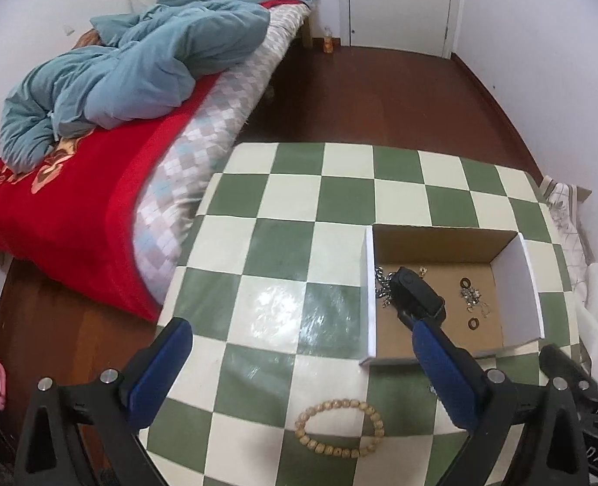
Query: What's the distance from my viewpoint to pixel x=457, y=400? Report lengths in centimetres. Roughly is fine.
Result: 6 centimetres
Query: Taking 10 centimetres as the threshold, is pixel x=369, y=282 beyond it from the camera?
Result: yep
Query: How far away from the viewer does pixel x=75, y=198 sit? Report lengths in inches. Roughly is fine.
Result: 14 inches
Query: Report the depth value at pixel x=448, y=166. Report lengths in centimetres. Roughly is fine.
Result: 36 centimetres
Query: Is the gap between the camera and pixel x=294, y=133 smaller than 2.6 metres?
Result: yep
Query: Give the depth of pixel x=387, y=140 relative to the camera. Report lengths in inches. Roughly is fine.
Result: 42 inches
